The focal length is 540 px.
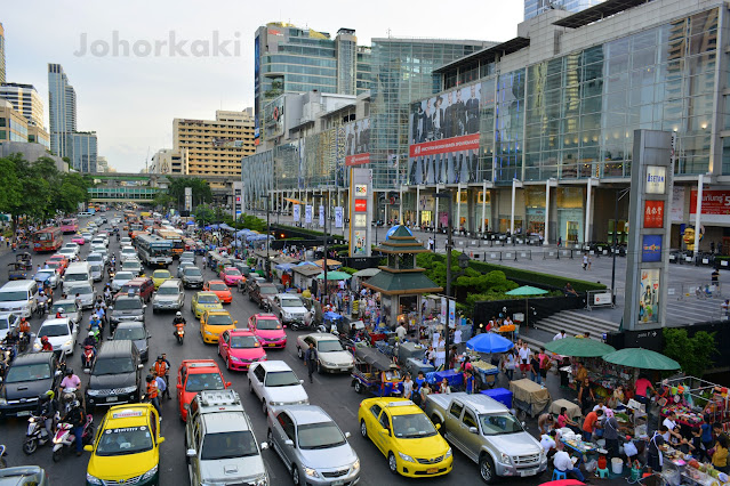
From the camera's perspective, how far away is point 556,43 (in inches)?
2611

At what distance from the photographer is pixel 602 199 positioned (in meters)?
60.2

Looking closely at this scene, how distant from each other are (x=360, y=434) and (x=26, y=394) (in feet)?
31.1

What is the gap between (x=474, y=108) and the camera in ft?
238

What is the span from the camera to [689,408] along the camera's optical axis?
16125mm

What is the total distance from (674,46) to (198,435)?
50.4 metres

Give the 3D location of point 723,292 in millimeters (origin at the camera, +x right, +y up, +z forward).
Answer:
(20530, -2844, 30859)

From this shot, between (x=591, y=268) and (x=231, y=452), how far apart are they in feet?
114

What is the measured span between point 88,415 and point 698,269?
132ft

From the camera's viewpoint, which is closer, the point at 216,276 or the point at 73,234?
the point at 216,276

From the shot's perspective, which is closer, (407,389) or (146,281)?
(407,389)

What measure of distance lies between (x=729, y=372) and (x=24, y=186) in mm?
72180

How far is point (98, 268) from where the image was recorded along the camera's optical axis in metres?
40.6

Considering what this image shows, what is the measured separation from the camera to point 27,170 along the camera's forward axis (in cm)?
7056

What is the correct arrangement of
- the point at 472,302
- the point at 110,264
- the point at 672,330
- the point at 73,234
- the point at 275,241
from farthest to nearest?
the point at 73,234 → the point at 275,241 → the point at 110,264 → the point at 472,302 → the point at 672,330

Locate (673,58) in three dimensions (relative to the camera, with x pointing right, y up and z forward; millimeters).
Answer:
(26493, 15847, 46312)

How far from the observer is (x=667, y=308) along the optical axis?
27.0m

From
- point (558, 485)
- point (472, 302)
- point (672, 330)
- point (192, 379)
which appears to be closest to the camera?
point (558, 485)

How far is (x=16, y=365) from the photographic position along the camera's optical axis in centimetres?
1612

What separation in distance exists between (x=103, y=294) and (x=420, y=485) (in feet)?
89.4

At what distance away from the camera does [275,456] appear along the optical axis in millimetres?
13484

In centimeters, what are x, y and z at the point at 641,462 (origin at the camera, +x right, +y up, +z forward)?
(703, -559, 1370)
